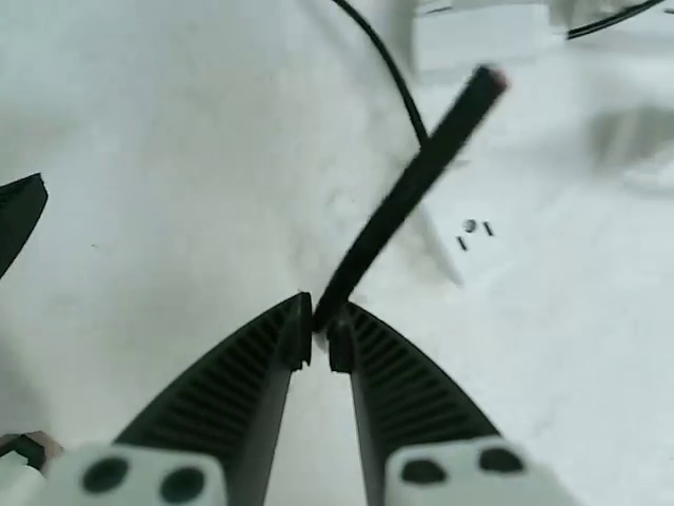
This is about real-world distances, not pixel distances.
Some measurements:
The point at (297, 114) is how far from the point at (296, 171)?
25 millimeters

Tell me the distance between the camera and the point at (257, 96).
214 millimeters

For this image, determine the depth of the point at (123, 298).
229 millimeters

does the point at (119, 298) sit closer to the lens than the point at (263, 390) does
No

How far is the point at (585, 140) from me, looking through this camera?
206 millimeters

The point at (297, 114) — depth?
213 millimeters

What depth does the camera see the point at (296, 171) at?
217 millimeters

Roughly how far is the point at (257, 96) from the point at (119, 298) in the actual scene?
116 millimeters

